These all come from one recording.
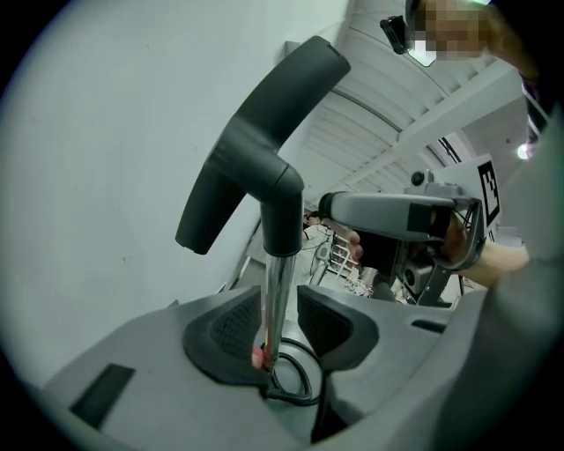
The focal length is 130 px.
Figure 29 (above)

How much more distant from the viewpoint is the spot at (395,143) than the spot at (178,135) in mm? Something like 1003 mm.
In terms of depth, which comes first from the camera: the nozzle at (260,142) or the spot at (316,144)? That would be the nozzle at (260,142).
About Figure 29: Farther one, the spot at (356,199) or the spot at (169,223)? It's the spot at (169,223).
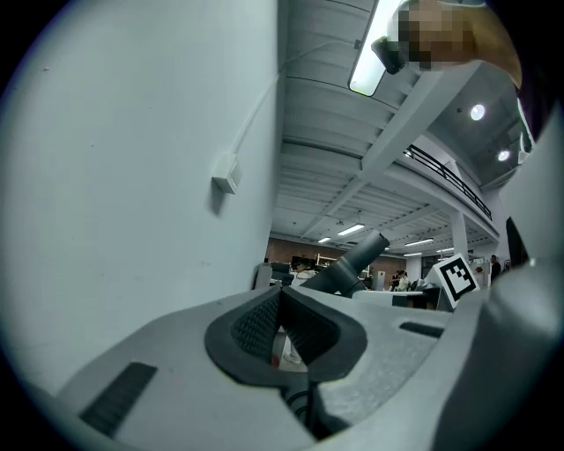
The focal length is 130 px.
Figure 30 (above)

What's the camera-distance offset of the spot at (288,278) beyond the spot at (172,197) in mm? 3035 mm more distance.
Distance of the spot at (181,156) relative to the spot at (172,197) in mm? Around 75 mm.
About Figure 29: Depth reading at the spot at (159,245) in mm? About 232 mm from the camera.
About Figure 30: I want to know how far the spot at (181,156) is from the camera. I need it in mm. I'd say 188 mm.
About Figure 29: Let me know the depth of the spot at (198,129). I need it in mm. Depth: 192 mm.
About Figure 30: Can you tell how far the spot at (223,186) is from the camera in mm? Its depth is about 340 mm.
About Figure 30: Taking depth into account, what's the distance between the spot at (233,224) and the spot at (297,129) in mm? Around 1371 mm.
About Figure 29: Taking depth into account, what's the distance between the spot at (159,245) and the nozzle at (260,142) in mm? Around 308 mm.
